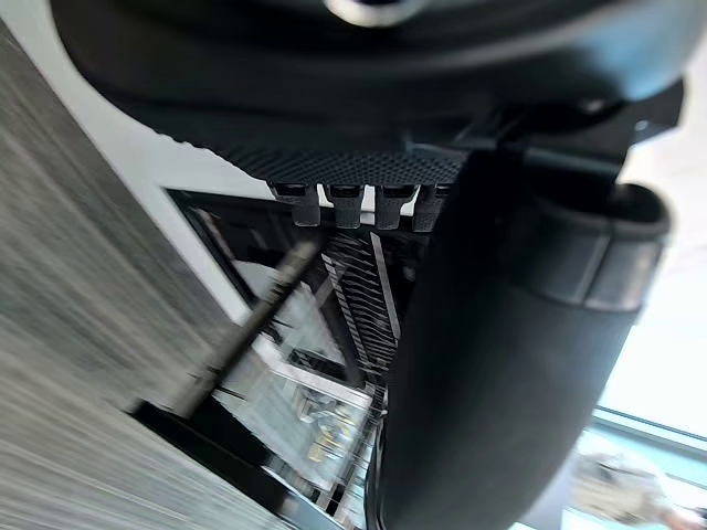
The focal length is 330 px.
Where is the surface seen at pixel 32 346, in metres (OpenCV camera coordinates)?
(-0.566, 0.110, 0.542)

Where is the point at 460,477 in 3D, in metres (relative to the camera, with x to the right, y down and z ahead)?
(0.017, 0.037, 0.062)

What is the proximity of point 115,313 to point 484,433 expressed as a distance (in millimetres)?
795

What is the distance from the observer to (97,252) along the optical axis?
603mm

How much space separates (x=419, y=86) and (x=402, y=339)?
46mm

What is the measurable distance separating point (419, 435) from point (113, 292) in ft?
2.52

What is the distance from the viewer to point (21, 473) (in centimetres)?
55.0

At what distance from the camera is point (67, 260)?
565mm

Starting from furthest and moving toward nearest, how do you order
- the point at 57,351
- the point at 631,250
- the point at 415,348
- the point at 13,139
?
the point at 57,351, the point at 13,139, the point at 415,348, the point at 631,250

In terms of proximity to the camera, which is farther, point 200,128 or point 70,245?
point 70,245

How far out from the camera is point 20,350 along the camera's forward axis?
0.53 m

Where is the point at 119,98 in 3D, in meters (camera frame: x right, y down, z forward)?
(-0.039, -0.028, 0.051)

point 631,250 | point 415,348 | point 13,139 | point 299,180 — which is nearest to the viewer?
point 631,250

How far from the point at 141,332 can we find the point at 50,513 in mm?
367

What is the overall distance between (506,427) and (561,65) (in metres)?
0.05

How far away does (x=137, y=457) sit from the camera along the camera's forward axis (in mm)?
743

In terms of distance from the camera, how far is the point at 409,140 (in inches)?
2.15

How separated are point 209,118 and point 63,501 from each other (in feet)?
3.02

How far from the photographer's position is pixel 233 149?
0.230 feet

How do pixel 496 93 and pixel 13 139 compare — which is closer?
pixel 496 93

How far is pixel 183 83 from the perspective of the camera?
0.05m

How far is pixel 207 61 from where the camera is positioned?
43 mm

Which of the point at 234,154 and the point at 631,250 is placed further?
the point at 234,154
